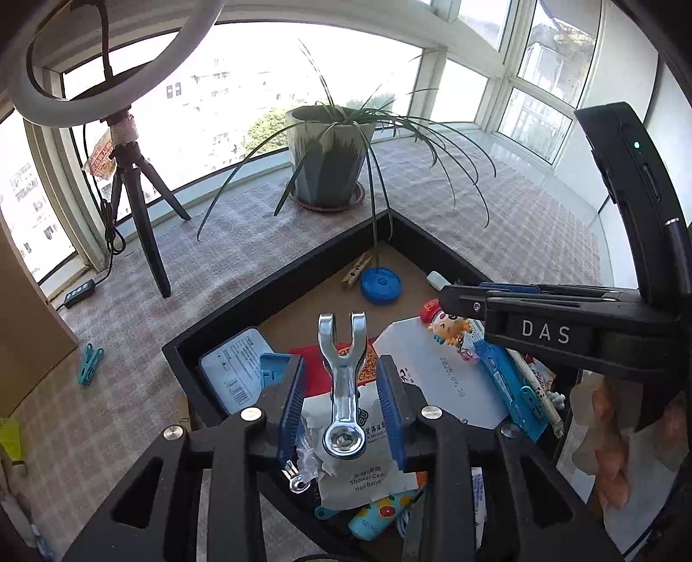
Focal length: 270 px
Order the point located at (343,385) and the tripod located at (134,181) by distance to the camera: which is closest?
point located at (343,385)
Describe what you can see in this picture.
A black gripper is over a dark-rimmed tray of assorted small items, with a shiny metal wrench-like tool between its jaws, on a checked cloth beside windows with a potted plant and a tripod ring light.
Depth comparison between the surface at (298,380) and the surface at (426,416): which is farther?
surface at (298,380)
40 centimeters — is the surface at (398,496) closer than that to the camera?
Yes
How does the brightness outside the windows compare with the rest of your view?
The view outside is much brighter and largely washed out to white.
